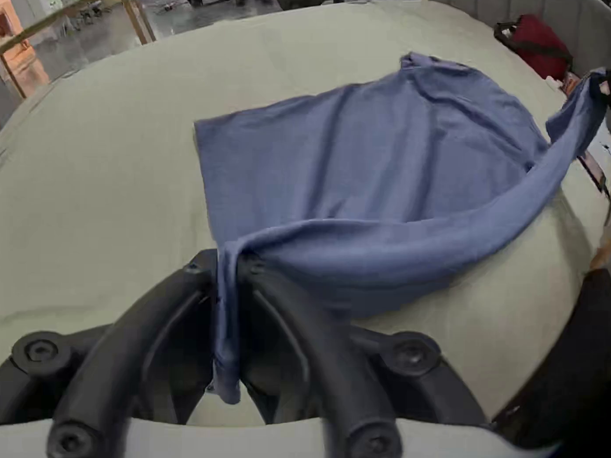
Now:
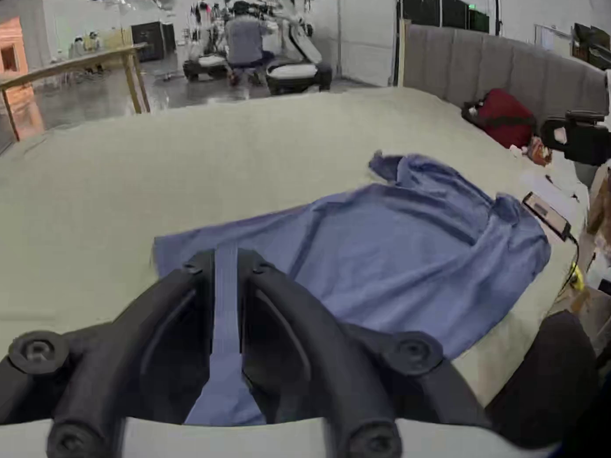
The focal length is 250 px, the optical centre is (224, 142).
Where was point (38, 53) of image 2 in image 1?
[30, 11]
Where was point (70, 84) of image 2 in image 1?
[69, 33]
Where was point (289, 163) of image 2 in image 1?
[326, 77]
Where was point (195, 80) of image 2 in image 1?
[199, 4]
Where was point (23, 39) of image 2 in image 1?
[12, 2]
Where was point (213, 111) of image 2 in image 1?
[226, 29]
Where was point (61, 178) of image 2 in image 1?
[72, 128]
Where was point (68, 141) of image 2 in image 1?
[75, 87]
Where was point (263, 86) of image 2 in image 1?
[272, 3]
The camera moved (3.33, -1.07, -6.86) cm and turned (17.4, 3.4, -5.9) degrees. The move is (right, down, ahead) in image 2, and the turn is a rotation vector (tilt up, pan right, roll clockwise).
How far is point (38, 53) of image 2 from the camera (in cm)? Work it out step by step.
In image 1: (30, 11)
Lens distortion: too large to triangulate
Depth by eye ≈ 511.2 cm
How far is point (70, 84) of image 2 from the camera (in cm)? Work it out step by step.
In image 1: (69, 33)
Lens distortion: too large to triangulate
Depth by eye ≈ 577.6 cm
